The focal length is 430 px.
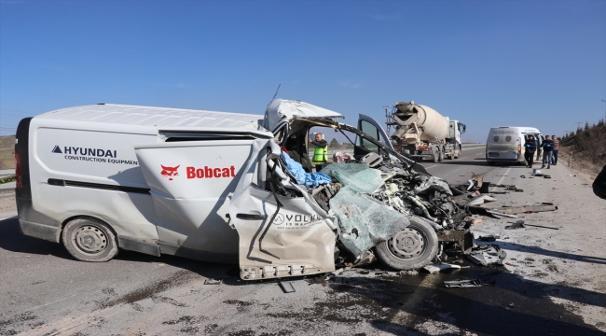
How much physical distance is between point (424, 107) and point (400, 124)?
1.94m

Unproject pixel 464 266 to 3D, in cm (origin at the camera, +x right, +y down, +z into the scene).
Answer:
(204, 124, 548)

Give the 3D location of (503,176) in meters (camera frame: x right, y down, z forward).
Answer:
(7.84, 0.35, 16.94)

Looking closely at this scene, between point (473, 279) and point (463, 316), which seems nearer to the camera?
point (463, 316)

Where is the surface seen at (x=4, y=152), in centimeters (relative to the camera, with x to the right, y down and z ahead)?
(-1206, -62, 1753)

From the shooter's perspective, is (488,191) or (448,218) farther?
(488,191)

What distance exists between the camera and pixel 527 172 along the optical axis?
750 inches

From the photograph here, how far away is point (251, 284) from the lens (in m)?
4.84

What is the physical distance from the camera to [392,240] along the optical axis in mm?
5266

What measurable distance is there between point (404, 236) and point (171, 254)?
2853mm

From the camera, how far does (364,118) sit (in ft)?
24.0

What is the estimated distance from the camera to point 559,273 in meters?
5.27

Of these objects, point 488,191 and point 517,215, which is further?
point 488,191

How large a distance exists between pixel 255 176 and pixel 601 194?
3.84 meters

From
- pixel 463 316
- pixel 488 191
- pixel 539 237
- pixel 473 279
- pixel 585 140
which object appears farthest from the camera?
pixel 585 140

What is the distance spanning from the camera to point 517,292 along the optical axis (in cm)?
462

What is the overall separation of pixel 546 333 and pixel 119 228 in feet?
15.4

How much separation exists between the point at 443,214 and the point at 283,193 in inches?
86.2

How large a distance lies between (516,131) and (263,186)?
20.7 meters

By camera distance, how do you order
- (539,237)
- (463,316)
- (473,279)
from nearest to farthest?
(463,316), (473,279), (539,237)

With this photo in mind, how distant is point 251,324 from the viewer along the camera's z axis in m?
3.83

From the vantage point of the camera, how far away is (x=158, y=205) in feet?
16.9

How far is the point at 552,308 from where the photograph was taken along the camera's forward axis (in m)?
4.22
